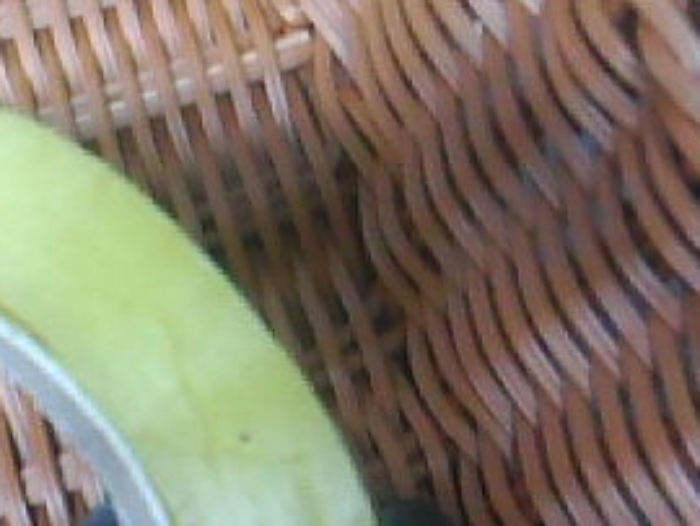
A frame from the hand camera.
Q1. If I'm looking through this camera, how far away is point [372, 16]?
A1. Approximately 17.7 cm.

Q2. Can you estimate how far point [628, 462] is from point [480, 444]?
A2. Approximately 2.7 cm.

Q3. From the camera, how far is point [110, 14]?
A3. Approximately 19.4 cm.

Q4. depth of point [374, 42]
A4. Approximately 17.8 cm.

Q5. Estimate the distance between the camera and point [89, 130].
A5. Approximately 18.8 cm.

